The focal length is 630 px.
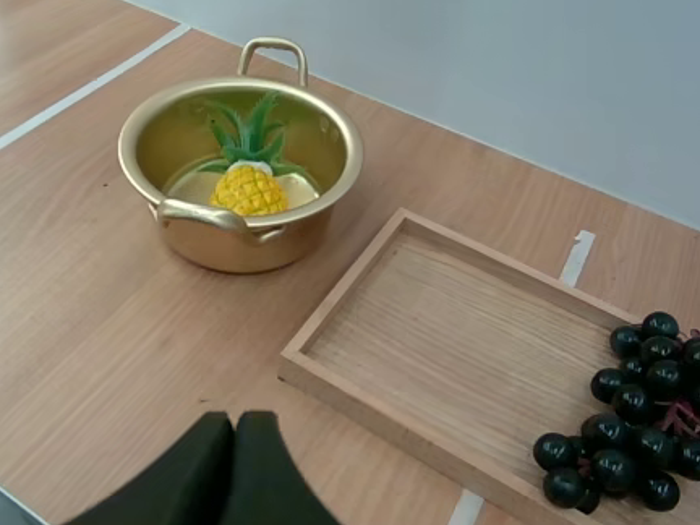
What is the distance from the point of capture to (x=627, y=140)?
511 millimetres

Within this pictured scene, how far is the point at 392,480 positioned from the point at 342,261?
165 millimetres

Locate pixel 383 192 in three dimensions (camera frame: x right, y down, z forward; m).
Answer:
(0.026, -0.057, 0.514)

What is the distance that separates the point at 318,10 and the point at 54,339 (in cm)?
37.0

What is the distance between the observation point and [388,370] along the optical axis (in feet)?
1.275

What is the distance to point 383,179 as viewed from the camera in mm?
525

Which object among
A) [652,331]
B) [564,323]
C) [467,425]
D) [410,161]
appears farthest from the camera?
[410,161]

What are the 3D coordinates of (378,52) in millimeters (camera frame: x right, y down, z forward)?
(25, -189, 568)

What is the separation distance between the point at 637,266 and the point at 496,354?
0.527 feet

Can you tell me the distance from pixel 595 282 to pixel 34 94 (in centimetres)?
50.0

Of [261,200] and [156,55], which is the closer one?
[261,200]

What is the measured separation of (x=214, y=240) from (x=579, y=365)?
0.806 ft

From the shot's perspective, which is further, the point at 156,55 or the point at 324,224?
the point at 156,55

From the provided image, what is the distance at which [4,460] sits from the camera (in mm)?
328

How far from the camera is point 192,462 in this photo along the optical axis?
0.291 ft

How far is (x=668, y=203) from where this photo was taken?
52.7 centimetres

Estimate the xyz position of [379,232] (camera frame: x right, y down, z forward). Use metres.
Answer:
(0.021, -0.021, 0.449)

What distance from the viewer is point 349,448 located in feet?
1.179

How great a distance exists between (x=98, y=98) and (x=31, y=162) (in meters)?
0.101

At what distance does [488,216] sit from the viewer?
50.9 centimetres

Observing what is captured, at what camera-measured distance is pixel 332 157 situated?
1.542 feet

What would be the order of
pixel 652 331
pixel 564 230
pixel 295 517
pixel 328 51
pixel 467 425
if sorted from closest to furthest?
1. pixel 295 517
2. pixel 467 425
3. pixel 652 331
4. pixel 564 230
5. pixel 328 51

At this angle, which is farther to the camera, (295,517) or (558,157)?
(558,157)
